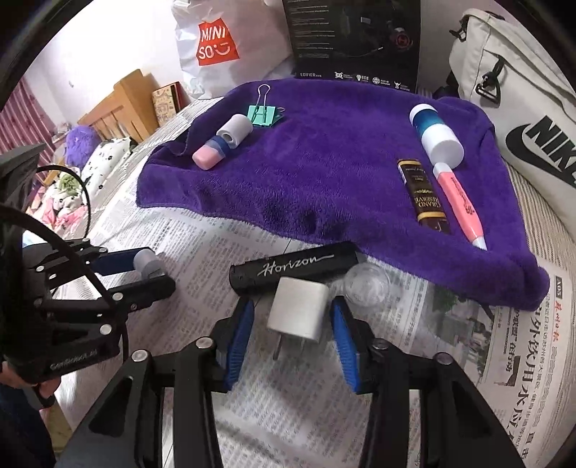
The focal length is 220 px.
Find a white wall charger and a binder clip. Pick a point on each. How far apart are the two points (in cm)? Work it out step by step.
White wall charger: pixel (299, 311), depth ≈ 10.7 cm
Binder clip: pixel (265, 113), depth ≈ 22.9 cm
Difference across the image ≈ 19.2 cm
Depth difference = 22.9 - 10.7 = 12.2 cm
Straight-line distance = √(difference across the image² + depth difference²) = √(19.2² + 12.2²) = 22.7 cm
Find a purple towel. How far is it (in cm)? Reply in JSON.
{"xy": [324, 173], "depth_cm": 17.8}
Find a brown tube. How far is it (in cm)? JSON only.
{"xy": [425, 196], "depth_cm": 13.9}
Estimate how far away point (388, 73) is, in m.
0.242
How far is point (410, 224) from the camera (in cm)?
10.4
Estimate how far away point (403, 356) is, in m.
0.067
